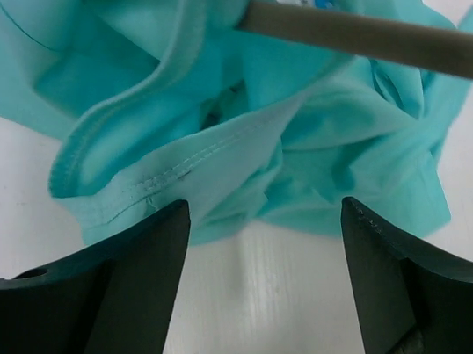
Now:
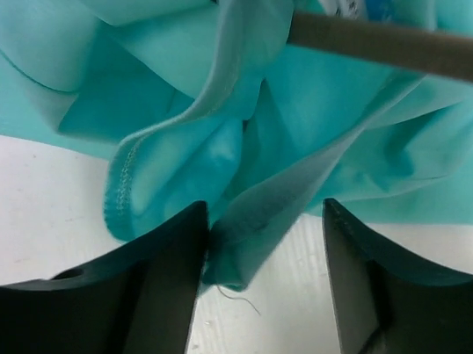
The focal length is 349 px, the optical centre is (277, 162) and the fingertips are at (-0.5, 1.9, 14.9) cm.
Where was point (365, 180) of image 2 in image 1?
[313, 192]
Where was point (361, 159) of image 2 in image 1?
[310, 176]
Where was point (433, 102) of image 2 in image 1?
[373, 128]
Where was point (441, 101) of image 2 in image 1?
[380, 128]
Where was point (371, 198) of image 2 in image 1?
[319, 208]
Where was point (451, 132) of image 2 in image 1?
[387, 158]
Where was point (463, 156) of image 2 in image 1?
[397, 180]
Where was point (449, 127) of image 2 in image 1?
[385, 154]
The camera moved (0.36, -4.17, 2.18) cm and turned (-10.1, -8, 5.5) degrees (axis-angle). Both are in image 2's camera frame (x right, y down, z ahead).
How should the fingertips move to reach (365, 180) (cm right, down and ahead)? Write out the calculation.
In image 1: (313, 192)
Lens distortion: small
Corrected for the turn = (313, 192) rotated by (10.1, 8, -5.5) degrees = (363, 124)
Parallax in y = 124 - 180 = -56 px
Pixels from centre = 124 - 162 = -38 px
Depth = (focal length * move down - pixels from centre * move ahead) / parallax = (349 * (-4.17) - (-38) * 2.18) / (-56) = (-1455.33 - (-82.84)) / (-56) = -1372.49 / (-56) = 24.5 cm
Right of the camera = (x - centre x) * depth / focal length = (365 - 277) * 24.5 / 349 = 6.2 cm
Down from the camera = (y - centre y) * depth / focal length = (180 - 162) * 24.5 / 349 = 1.3 cm
From the fingertips = (right, down, depth) - fingertips = (6.2, 1.3, 24.5) - (-0.5, 1.9, 14.9) = (6.7, -0.6, 9.6) cm
Between the fingers? no
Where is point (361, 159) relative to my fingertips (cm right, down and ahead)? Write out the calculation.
In image 1: (310, 176)
Lens distortion: small
Corrected for the turn = (310, 176) rotated by (10.1, 8, -5.5) degrees = (359, 108)
Parallax in y = 108 - 159 = -51 px
Pixels from centre = 108 - 162 = -54 px
Depth = (focal length * move down - pixels from centre * move ahead) / parallax = (349 * (-4.17) - (-54) * 2.18) / (-51) = (-1455.33 - (-117.72)) / (-51) = -1337.61 / (-51) = 26.2 cm
Right of the camera = (x - centre x) * depth / focal length = (361 - 277) * 26.2 / 349 = 6.3 cm
Down from the camera = (y - centre y) * depth / focal length = (159 - 162) * 26.2 / 349 = -0.2 cm
From the fingertips = (right, down, depth) - fingertips = (6.3, -0.2, 26.2) - (-0.5, 1.9, 14.9) = (6.8, -2.1, 11.3) cm
Between the fingers? no
